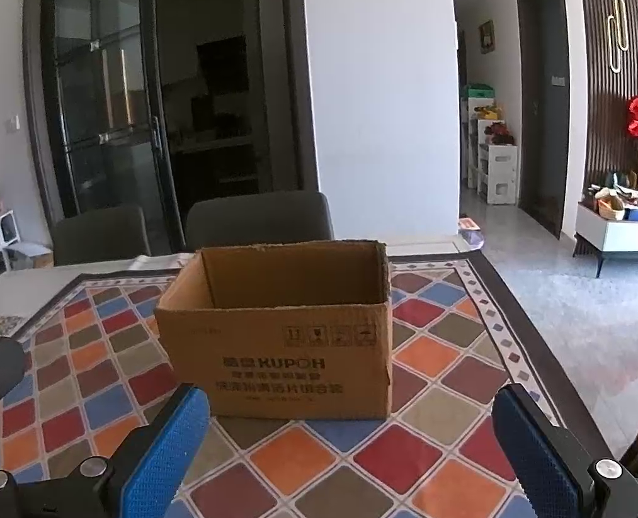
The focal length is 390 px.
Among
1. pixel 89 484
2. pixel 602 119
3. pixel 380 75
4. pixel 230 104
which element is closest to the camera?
pixel 89 484

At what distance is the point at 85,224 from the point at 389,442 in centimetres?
109.1

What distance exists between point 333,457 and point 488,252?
2466mm

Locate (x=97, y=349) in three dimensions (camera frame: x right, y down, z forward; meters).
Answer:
(-0.372, 0.145, 0.559)

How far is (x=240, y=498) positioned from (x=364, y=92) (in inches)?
56.81

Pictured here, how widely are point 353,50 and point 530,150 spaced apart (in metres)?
2.515

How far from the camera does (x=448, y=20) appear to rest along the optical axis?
1272 mm

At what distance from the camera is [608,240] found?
1.851m

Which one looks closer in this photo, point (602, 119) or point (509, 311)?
point (509, 311)

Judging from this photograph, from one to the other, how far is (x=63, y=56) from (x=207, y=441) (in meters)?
2.135

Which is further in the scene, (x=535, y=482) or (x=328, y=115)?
(x=328, y=115)

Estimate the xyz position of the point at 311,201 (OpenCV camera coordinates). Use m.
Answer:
(-0.019, -0.136, 0.915)

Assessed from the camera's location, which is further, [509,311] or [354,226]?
[354,226]

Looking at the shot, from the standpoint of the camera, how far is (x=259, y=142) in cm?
180.2

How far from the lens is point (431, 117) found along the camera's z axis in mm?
1442

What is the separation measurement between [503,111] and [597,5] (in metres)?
1.827

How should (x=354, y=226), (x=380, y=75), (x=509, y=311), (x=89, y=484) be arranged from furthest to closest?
1. (x=354, y=226)
2. (x=380, y=75)
3. (x=509, y=311)
4. (x=89, y=484)

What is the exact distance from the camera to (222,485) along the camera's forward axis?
1.053ft

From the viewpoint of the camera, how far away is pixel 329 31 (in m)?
1.336

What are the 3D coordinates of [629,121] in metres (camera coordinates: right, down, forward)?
(2.031, -0.959, 1.850)

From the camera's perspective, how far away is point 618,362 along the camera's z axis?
1.315m

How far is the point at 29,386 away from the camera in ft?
1.532

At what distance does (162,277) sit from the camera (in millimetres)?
805
